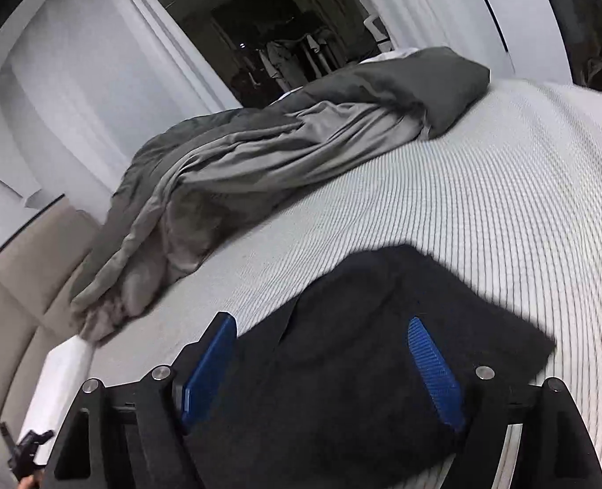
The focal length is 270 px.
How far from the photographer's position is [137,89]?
1.387m

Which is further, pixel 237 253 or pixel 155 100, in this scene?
pixel 155 100

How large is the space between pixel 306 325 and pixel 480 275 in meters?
0.208

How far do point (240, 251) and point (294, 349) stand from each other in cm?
39.8

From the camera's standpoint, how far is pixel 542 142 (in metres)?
0.288

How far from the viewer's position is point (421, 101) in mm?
493

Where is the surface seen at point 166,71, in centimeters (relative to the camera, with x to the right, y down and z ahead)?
(-87.7, -109.6, 132.3)

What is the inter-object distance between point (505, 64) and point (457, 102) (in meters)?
1.577

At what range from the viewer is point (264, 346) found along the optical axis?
0.330 meters

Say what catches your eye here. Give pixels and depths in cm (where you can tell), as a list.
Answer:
- pants (354, 364): 24.1 cm
- dark open closet (283, 45)
- bedcover (531, 209): 24.1 cm

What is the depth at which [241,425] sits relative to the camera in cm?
24.6

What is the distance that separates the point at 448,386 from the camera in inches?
2.51

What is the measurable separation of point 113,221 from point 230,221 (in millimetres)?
372

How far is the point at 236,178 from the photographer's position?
23.88 inches

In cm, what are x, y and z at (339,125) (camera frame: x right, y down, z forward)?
(9.2, -29.3, 62.4)

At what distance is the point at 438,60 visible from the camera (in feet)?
1.669

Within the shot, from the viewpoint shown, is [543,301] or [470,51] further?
[470,51]
